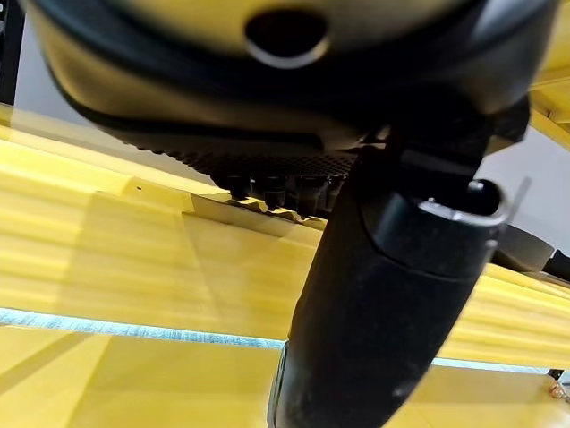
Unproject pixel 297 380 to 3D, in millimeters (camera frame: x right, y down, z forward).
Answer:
(4, 53, 84)

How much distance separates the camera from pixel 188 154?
0.084 metres

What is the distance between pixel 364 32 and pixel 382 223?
3.7 centimetres

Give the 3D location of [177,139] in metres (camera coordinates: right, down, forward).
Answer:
(-0.026, -0.018, 0.068)

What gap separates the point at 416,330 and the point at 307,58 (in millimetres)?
66

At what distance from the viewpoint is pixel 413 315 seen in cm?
6.3

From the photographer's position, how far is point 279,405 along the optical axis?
95mm

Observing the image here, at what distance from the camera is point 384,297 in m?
0.063

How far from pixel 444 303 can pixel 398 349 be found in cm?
1.7

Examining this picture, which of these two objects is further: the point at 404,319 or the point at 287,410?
the point at 287,410

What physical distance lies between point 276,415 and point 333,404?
0.033 m

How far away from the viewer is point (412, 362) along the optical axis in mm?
68

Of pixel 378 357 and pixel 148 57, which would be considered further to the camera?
pixel 378 357

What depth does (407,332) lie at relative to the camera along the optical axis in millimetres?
65

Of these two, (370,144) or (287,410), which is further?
(287,410)

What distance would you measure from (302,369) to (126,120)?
3.27 inches

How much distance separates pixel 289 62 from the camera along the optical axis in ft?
0.167

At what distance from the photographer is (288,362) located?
0.296ft

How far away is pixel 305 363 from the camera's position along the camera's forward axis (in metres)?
0.081

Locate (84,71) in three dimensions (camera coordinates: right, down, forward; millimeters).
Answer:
(-37, -26, 52)

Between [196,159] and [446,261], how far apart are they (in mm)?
78
